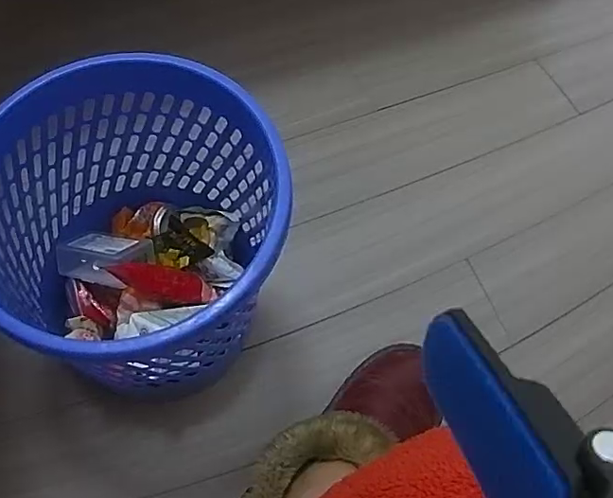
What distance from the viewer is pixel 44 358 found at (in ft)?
1.912

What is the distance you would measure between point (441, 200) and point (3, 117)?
1.664 ft

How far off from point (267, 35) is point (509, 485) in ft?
2.646

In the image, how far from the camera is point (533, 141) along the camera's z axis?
761 mm

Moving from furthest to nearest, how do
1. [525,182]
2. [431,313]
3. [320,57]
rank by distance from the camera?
[320,57] > [525,182] > [431,313]

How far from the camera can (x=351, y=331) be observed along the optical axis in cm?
62.9

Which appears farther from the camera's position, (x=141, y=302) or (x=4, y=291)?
(x=141, y=302)

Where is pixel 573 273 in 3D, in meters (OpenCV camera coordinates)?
(0.339, 0.040, 0.680)

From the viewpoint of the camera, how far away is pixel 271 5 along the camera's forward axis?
84.0 cm

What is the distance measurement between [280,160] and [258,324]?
0.863 ft

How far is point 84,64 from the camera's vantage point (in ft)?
1.425

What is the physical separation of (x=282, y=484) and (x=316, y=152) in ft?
1.351

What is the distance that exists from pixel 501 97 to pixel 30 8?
753 millimetres

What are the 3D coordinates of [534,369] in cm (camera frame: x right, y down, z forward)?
(26.5, 14.2, 62.4)

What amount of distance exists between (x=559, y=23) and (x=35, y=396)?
37.75 inches

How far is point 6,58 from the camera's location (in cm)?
75.7

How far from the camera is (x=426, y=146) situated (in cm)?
74.4

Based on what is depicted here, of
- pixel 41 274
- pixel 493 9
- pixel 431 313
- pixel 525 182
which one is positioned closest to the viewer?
pixel 41 274

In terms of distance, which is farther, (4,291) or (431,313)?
(431,313)

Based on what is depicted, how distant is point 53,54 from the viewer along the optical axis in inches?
30.17

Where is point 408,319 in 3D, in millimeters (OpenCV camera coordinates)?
(114, 79, 640)

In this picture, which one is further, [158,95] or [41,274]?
[41,274]

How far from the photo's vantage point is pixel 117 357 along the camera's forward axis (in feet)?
1.106
